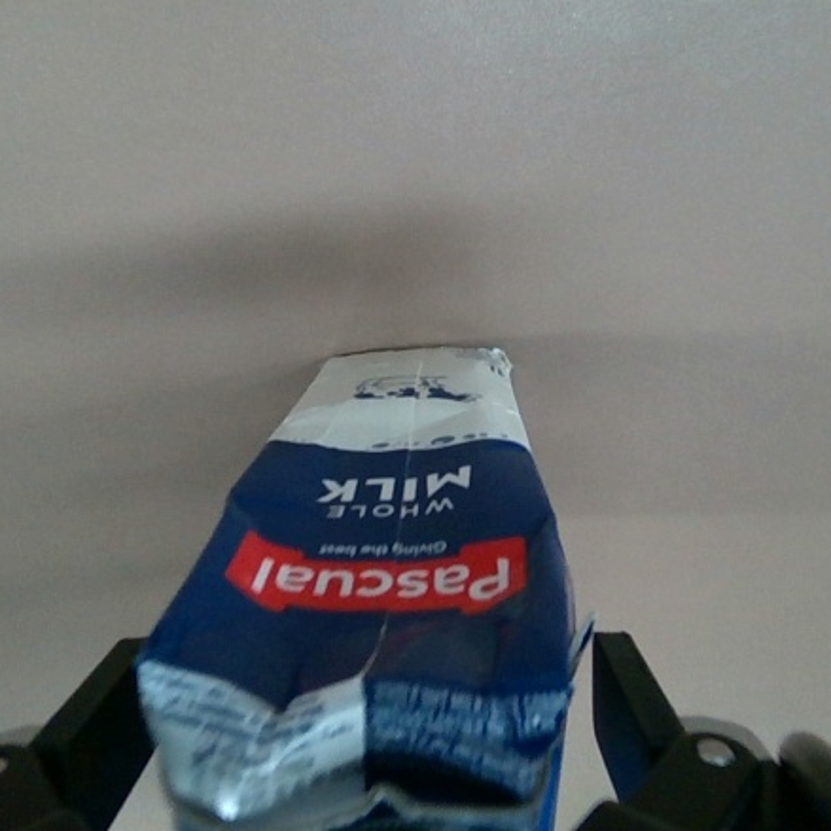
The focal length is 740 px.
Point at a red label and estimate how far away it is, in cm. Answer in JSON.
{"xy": [472, 580], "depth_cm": 13.2}
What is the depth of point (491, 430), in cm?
19.6
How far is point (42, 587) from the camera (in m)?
0.337
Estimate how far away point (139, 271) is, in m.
0.285
